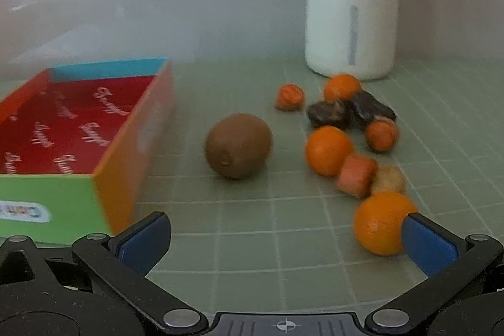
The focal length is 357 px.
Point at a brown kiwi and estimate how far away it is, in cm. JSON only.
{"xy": [238, 152], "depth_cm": 25.6}
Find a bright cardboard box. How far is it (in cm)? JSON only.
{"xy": [48, 148], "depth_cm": 30.4}
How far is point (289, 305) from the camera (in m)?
0.17
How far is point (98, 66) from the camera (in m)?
0.37
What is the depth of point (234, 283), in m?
0.19
